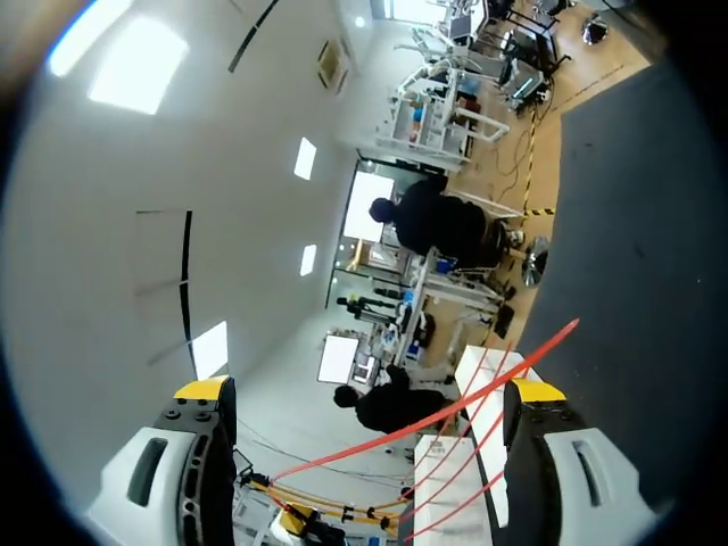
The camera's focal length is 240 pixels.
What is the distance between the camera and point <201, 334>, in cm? That's 195.5 cm.
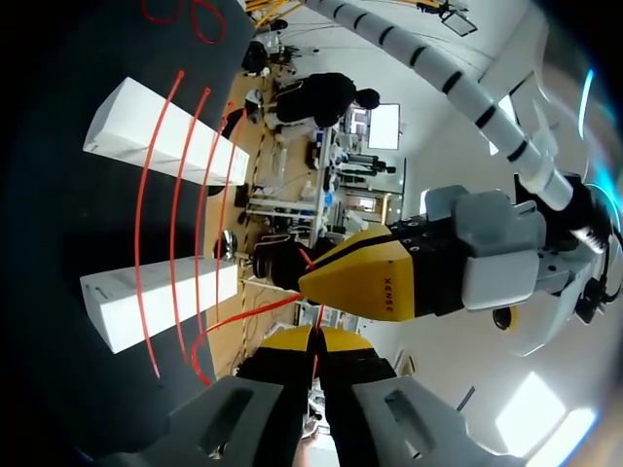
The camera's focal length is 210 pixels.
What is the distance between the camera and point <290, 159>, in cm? That's 292.8 cm.
